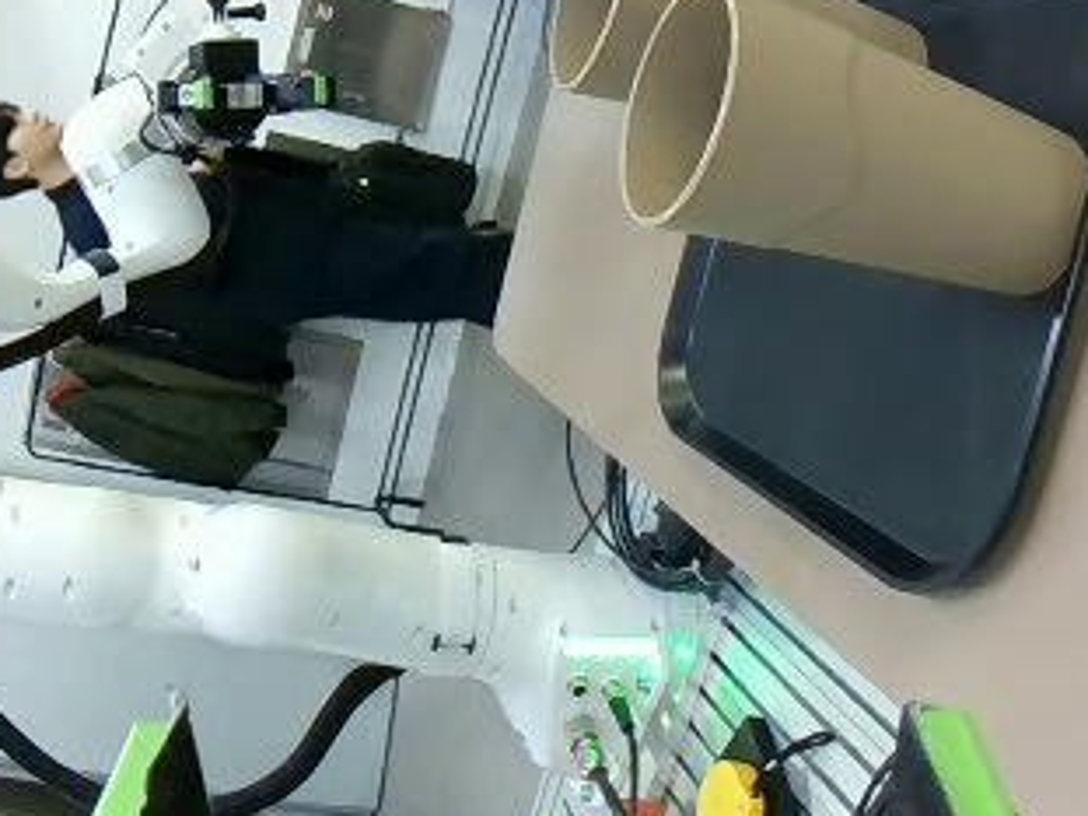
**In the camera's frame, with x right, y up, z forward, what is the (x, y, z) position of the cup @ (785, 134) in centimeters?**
(8.4, 7.5, 38.3)

